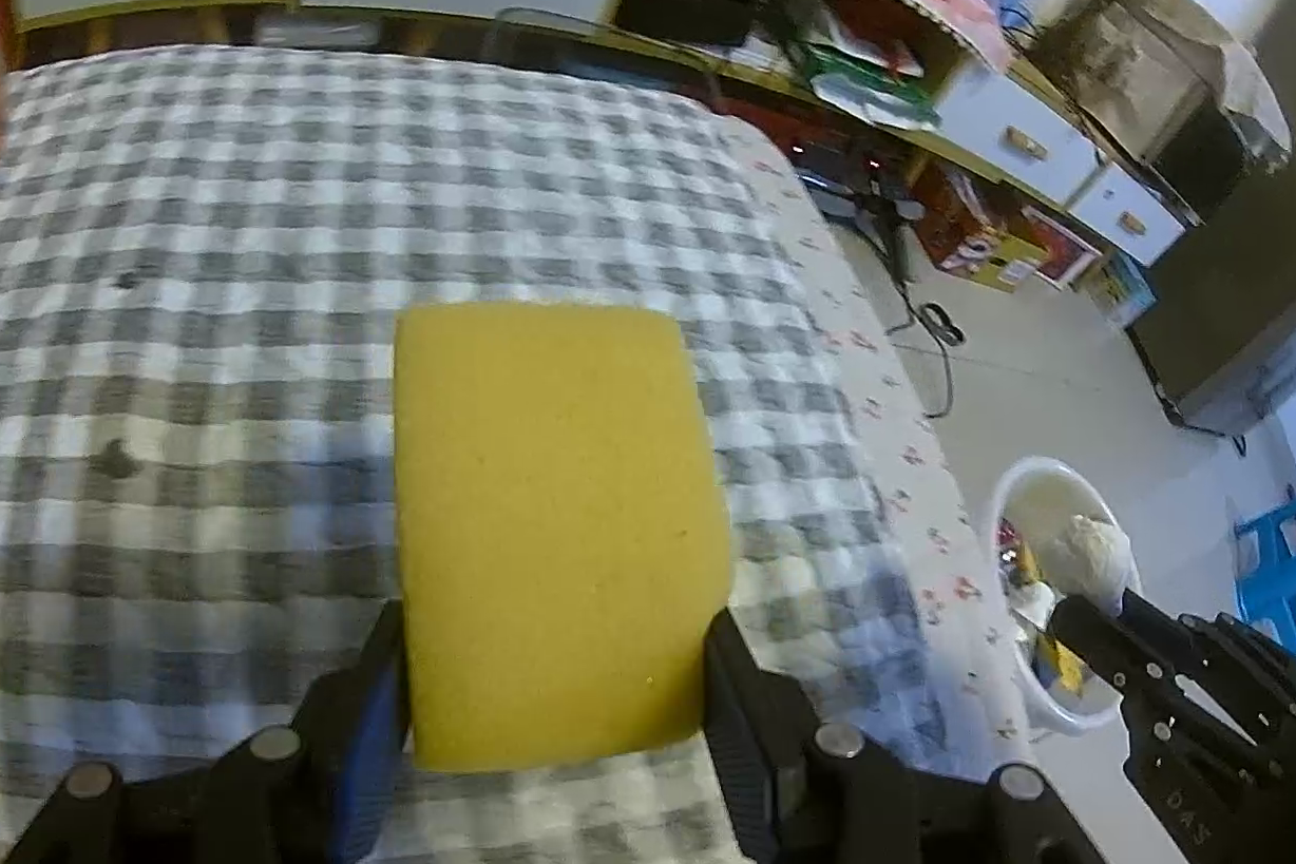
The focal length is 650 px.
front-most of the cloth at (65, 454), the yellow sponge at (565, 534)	the yellow sponge
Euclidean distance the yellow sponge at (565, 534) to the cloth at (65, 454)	7.4 inches
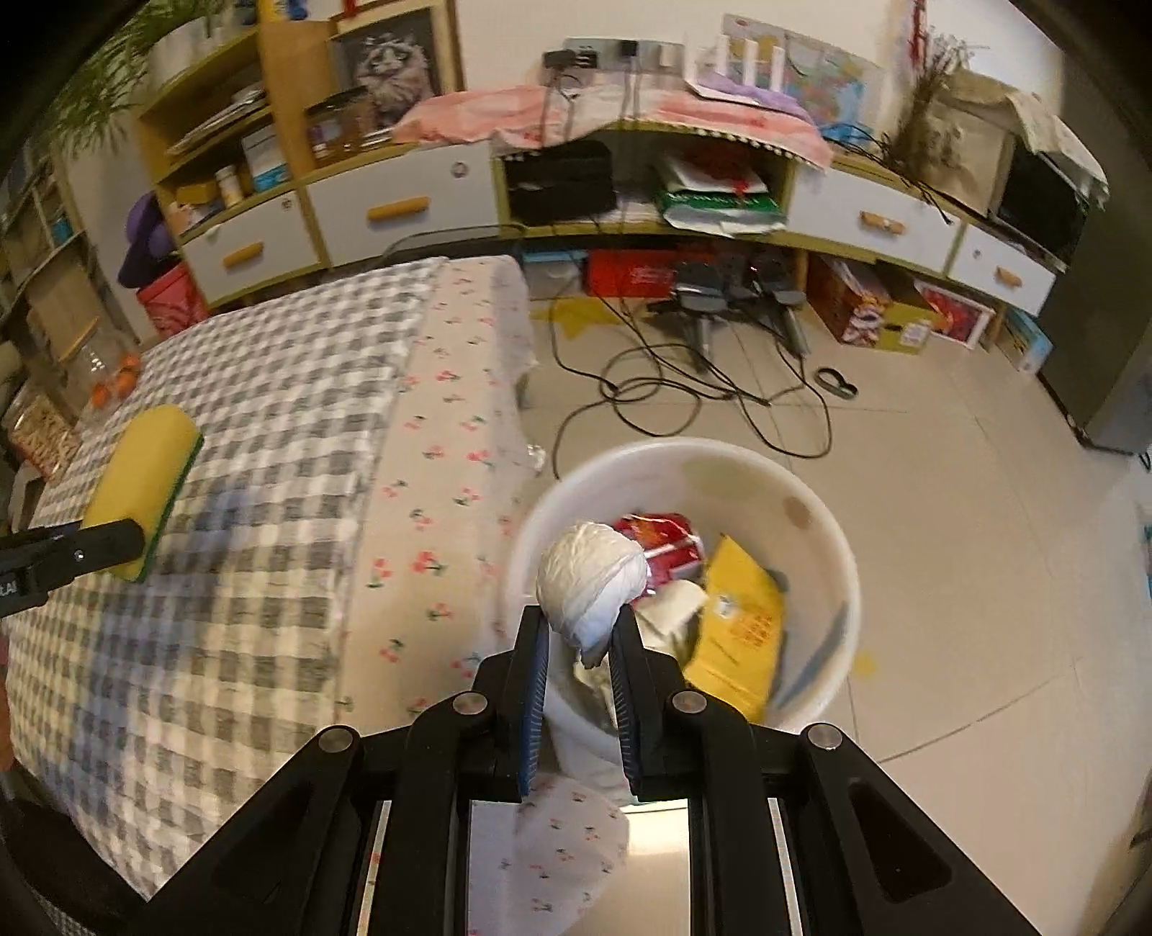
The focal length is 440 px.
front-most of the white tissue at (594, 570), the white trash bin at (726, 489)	the white tissue
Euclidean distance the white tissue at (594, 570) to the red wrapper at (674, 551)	6.9 inches
